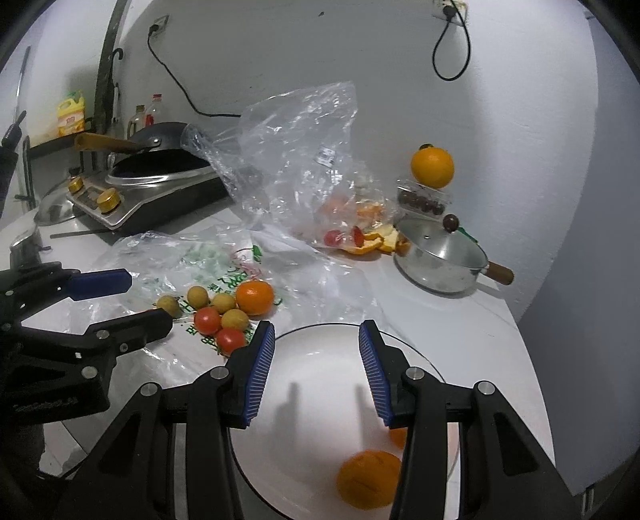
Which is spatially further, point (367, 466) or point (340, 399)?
point (340, 399)

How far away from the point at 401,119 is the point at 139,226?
1.983 ft

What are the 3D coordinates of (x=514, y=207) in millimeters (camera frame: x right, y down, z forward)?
(552, -150, 511)

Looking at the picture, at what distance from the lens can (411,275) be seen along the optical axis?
1.178ft

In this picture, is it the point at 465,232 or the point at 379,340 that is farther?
the point at 465,232

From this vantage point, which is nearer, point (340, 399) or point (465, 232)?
point (340, 399)

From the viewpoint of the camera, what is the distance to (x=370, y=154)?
1.886ft

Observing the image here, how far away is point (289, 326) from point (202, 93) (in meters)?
0.764

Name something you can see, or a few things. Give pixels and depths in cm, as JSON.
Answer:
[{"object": "lidded pot", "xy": [440, 260], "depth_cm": 31.4}, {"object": "white plate", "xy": [320, 360], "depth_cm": 20.7}]

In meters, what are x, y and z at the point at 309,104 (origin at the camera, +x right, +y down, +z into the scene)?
(-0.010, -0.235, 0.315)

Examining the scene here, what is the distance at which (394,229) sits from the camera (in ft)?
1.596

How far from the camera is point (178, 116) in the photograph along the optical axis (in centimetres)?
63.6

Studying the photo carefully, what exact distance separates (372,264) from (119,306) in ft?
1.204

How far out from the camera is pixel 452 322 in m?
0.297

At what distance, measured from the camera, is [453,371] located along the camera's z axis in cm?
22.6

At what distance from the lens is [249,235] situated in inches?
11.87

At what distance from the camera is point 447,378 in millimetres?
216

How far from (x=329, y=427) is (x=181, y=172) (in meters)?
0.441
